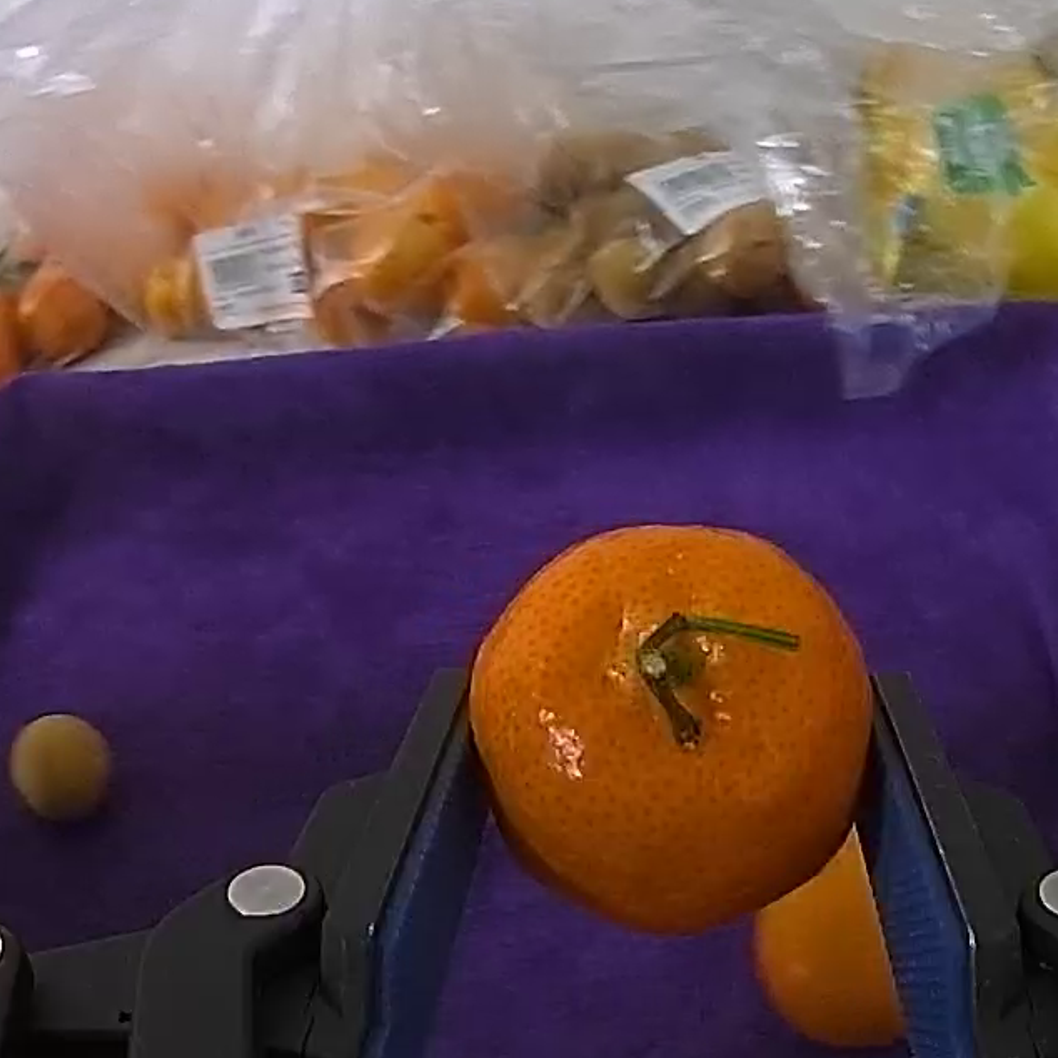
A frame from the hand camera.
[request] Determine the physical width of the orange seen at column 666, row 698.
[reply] I'd say 0.039 meters.
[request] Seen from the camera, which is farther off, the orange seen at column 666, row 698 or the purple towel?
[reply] The purple towel.
